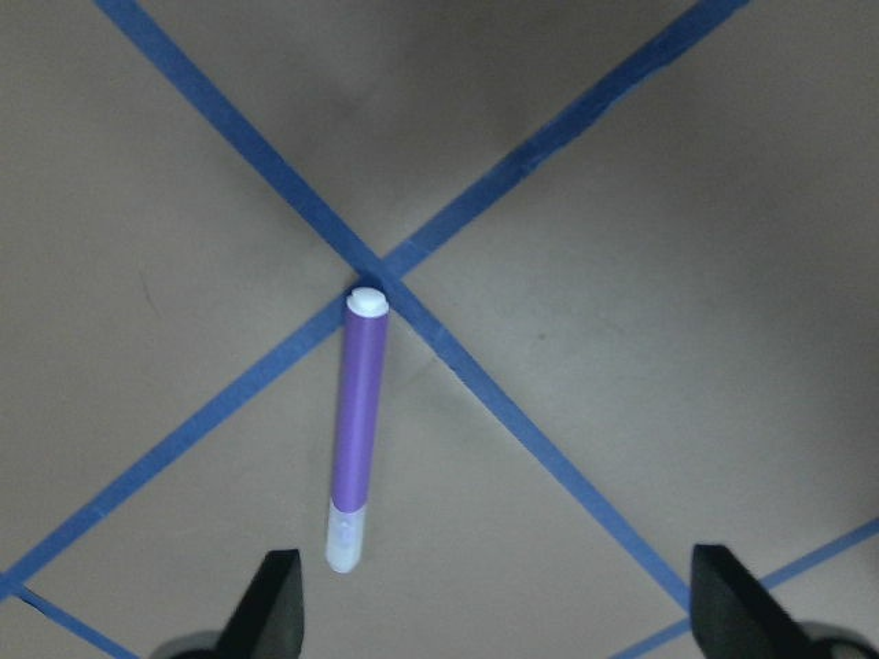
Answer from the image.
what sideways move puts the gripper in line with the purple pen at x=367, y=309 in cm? Left: 4 cm
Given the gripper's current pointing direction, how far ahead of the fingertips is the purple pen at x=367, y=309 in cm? 7 cm
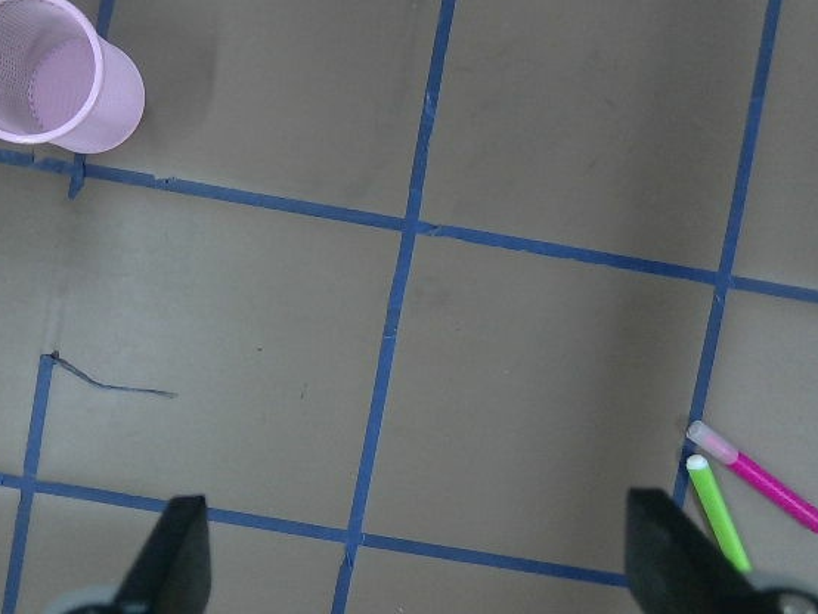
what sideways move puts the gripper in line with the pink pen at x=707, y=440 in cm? Right: 24 cm
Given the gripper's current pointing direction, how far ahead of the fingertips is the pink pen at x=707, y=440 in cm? 34 cm
